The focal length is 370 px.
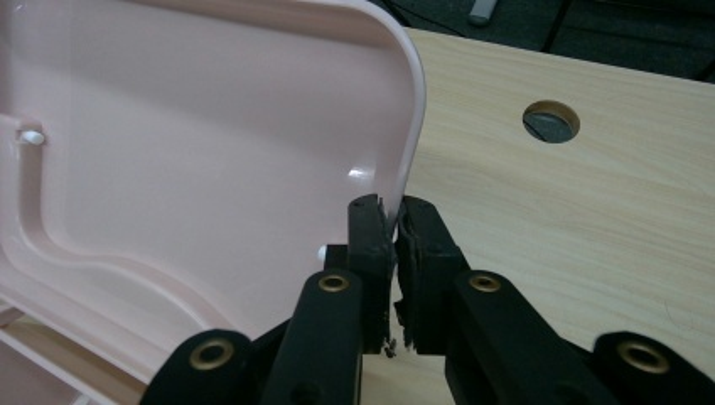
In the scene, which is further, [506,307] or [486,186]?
[486,186]

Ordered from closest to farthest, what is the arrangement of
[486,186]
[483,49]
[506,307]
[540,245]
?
1. [506,307]
2. [540,245]
3. [486,186]
4. [483,49]

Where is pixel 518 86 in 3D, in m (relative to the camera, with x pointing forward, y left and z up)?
(0.358, -0.158, 0.113)

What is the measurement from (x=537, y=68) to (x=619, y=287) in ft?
0.72

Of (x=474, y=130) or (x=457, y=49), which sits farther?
(x=457, y=49)

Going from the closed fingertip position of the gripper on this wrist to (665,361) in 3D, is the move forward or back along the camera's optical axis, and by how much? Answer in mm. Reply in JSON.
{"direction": "back", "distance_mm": 58}

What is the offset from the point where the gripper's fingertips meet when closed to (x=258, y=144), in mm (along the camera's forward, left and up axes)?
(68, 57, 35)

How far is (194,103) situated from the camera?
189mm

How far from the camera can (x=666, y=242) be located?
27.6 cm

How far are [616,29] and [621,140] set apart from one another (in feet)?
3.96

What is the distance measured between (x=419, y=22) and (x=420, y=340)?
1.44 metres

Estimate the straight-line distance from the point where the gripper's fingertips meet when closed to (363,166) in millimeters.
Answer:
55

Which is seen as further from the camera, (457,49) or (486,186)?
(457,49)

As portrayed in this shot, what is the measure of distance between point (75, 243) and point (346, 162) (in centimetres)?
16.9

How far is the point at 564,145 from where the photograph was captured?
0.32m

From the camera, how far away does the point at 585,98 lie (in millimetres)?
343

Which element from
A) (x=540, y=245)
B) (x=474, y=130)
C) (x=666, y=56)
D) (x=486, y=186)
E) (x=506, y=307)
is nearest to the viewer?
(x=506, y=307)

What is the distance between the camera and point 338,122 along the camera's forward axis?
0.539ft

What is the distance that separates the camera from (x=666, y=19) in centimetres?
120.3

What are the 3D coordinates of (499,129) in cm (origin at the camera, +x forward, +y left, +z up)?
(33.8, -13.2, 6.7)

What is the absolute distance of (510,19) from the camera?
1280 millimetres

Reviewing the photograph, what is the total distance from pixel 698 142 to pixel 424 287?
367 millimetres

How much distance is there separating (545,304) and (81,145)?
0.32 m

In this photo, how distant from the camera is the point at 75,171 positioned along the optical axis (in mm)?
209

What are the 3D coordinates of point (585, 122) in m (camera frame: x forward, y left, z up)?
(0.331, -0.208, 0.072)

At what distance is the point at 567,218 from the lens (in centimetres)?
29.4

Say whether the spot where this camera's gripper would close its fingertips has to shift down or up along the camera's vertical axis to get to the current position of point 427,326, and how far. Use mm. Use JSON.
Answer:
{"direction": "down", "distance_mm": 20}
